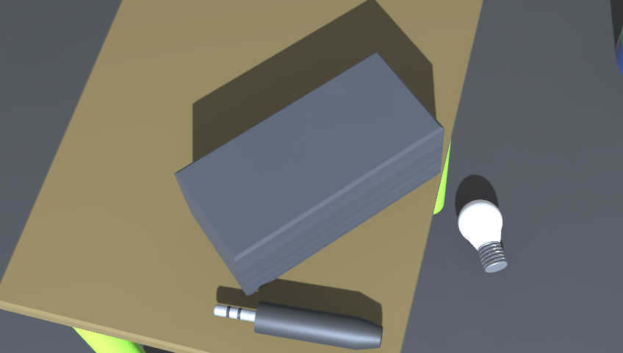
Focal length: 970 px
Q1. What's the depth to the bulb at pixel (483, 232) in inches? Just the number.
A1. 18.8

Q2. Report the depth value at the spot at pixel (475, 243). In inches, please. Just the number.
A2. 19.0

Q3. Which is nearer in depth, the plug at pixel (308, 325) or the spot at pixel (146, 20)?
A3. plug at pixel (308, 325)

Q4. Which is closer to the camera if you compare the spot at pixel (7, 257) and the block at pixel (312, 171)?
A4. block at pixel (312, 171)

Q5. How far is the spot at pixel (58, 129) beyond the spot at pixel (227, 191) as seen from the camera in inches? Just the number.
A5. 10.1

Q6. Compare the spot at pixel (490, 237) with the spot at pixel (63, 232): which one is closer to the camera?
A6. spot at pixel (63, 232)

